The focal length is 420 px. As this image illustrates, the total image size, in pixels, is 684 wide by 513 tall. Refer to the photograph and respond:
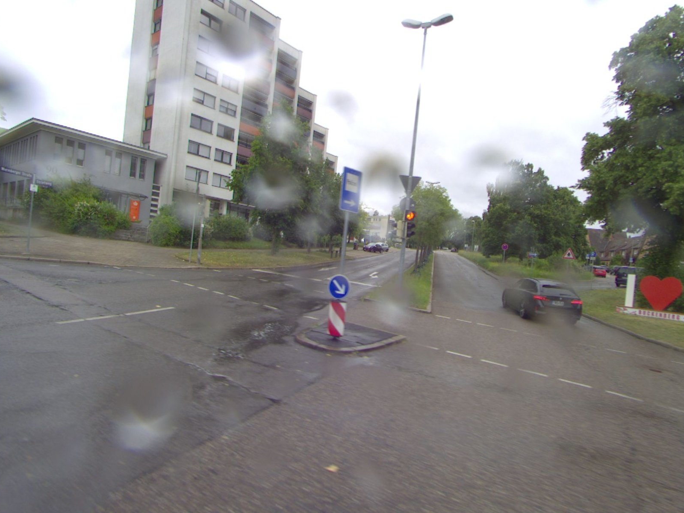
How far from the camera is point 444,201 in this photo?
83.4 feet

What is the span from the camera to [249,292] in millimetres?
13942

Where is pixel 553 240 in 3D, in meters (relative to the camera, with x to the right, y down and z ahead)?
(27.06, -1.97, 53.26)

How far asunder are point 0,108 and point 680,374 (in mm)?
58724

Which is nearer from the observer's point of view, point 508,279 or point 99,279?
point 99,279

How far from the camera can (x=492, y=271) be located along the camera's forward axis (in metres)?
47.3

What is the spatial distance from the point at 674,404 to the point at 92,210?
31447mm

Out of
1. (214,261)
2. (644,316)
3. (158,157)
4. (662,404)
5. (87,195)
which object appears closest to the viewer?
(662,404)

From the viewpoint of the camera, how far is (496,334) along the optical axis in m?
11.5

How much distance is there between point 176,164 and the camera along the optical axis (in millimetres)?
43590

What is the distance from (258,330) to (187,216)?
2370 centimetres

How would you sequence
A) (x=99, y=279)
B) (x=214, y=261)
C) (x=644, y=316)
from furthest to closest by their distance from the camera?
(x=214, y=261)
(x=644, y=316)
(x=99, y=279)

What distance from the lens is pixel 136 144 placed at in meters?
48.9

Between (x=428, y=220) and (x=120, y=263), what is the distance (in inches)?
658

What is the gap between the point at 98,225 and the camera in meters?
28.4

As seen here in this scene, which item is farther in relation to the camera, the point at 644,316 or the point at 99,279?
the point at 644,316

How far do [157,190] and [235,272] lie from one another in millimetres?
28181

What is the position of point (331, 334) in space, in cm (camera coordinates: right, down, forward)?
(-18, 135, 752)

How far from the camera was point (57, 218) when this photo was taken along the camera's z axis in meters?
30.6

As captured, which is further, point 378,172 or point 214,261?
point 214,261

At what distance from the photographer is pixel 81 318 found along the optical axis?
729 centimetres

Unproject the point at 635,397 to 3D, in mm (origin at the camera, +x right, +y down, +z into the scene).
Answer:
(4715, 2185, 6623)

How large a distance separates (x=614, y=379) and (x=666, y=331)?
8881mm
